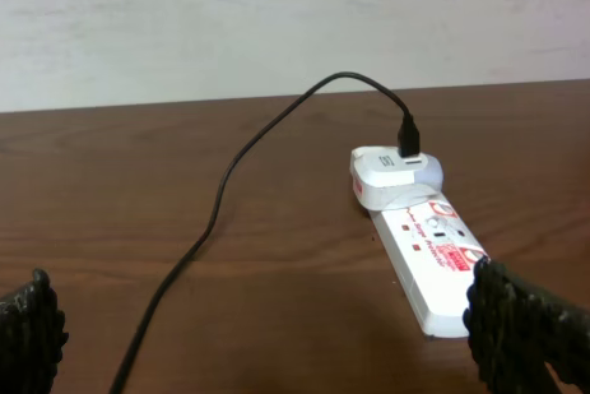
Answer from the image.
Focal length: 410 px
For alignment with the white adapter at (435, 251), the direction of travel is right.
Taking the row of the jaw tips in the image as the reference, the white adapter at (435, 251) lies above it.
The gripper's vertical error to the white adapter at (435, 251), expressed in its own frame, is 11.1 cm down.
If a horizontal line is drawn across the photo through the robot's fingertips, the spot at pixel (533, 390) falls below it.
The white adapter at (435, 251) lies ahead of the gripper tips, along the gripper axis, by 17.3 cm.
